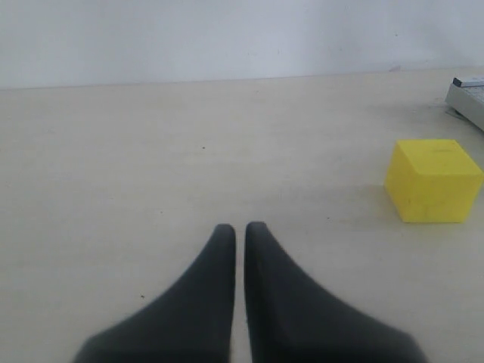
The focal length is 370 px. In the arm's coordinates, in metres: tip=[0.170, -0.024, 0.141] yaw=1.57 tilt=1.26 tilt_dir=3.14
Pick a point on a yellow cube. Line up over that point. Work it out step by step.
Yellow cube: pixel (434, 181)
Going straight down, the gripper lands: below the image
Error right in the image ≈ 0.179 m
Error up in the image ≈ 0.187 m
Image right, in the arm's axes = (cos(yaw), sin(yaw)) = (cos(1.57), sin(1.57)) = (0.001, 1.000)
Image up, in the arm's axes = (-sin(yaw), cos(yaw)) = (-1.000, 0.001)
Move = error right · image right + error up · image up = 0.179 · (0.001, 1.000) + 0.187 · (-1.000, 0.001) = (-0.187, 0.179) m
New position = tip + move = (0.170, -0.024) + (-0.187, 0.179) = (-0.017, 0.155) m
Length of the move = √((-0.187)² + 0.179²) = 0.259 m
Already lined up (within 0.02 m)? 0.259 ≥ 0.02, so no
